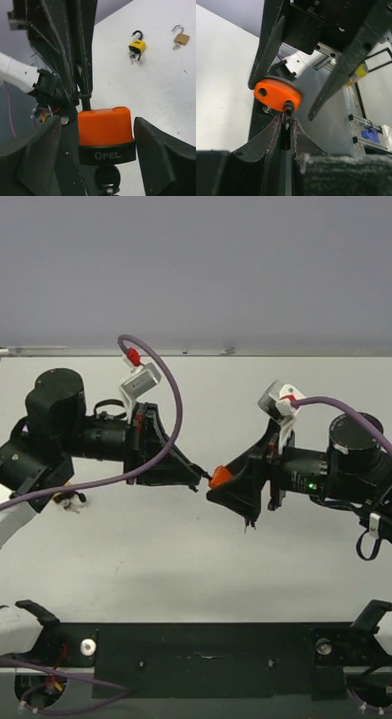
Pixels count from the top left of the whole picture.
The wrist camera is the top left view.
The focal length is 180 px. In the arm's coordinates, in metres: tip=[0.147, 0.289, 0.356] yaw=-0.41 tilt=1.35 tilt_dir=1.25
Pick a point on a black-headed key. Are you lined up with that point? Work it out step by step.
Black-headed key: pixel (107, 176)
Where the gripper would land if lowered straight down: (96, 119)
Error right in the picture ≈ 0.005 m
Error up in the picture ≈ -0.044 m
Picture right, in the arm's axes = (cos(yaw), sin(yaw)) = (cos(-0.41), sin(-0.41)) = (0.917, -0.399)
Picture up, in the arm's axes = (-sin(yaw), cos(yaw)) = (0.399, 0.917)
Move = error right × picture right + error up × picture up = 0.005 × (0.917, -0.399) + (-0.044) × (0.399, 0.917) = (-0.013, -0.042) m
New position = tip + move = (0.147, 0.289) + (-0.013, -0.042) = (0.134, 0.247) m
Distance to move = √((-0.013)² + (-0.042)²) = 0.044 m
Lined up (within 0.02 m)? 0.044 ≥ 0.02, so no
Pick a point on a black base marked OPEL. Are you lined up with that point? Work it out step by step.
Black base marked OPEL: pixel (107, 155)
Where the gripper would land if lowered straight down: (96, 119)
Error right in the picture ≈ 0.010 m
Error up in the picture ≈ -0.030 m
Picture right, in the arm's axes = (cos(yaw), sin(yaw)) = (cos(-0.41), sin(-0.41)) = (0.917, -0.399)
Picture up, in the arm's axes = (-sin(yaw), cos(yaw)) = (0.399, 0.917)
Move = error right × picture right + error up × picture up = 0.010 × (0.917, -0.399) + (-0.030) × (0.399, 0.917) = (-0.003, -0.032) m
New position = tip + move = (0.147, 0.289) + (-0.003, -0.032) = (0.144, 0.257) m
Distance to move = √((-0.003)² + (-0.032)²) = 0.032 m
Lined up (within 0.02 m)? 0.032 ≥ 0.02, so no
